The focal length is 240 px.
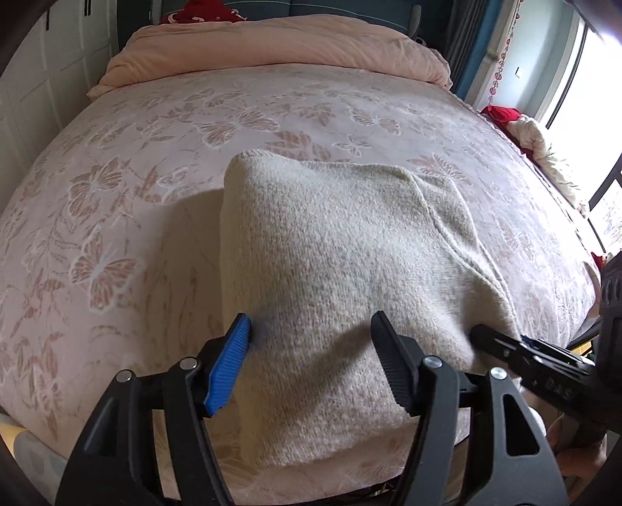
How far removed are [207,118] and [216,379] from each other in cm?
46.2

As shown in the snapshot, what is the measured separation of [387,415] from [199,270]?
0.195 m

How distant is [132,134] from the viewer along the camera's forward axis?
1.097 feet

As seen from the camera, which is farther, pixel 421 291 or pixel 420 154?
pixel 420 154

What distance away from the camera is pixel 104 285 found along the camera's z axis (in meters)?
0.179

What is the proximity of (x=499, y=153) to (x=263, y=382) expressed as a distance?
920 mm

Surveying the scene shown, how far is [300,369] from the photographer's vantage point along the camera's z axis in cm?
11.0

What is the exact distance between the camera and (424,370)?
6.9 centimetres

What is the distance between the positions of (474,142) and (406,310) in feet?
2.400

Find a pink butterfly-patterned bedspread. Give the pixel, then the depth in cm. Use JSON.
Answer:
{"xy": [117, 218], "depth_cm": 22.6}

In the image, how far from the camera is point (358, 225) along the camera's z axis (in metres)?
0.169

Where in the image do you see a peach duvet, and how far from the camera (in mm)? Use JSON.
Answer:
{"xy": [272, 51], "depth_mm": 642}

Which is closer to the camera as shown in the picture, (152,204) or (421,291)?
(421,291)

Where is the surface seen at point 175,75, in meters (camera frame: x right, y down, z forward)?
(-0.484, -0.645, 0.581)

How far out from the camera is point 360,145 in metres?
0.376

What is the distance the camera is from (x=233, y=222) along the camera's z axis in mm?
176

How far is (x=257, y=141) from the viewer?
1.113 ft

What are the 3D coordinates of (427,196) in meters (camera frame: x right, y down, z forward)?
(0.113, -0.055, 0.206)

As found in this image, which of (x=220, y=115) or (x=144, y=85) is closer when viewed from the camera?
(x=220, y=115)

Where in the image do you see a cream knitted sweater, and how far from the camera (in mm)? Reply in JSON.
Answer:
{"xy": [334, 249], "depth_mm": 149}
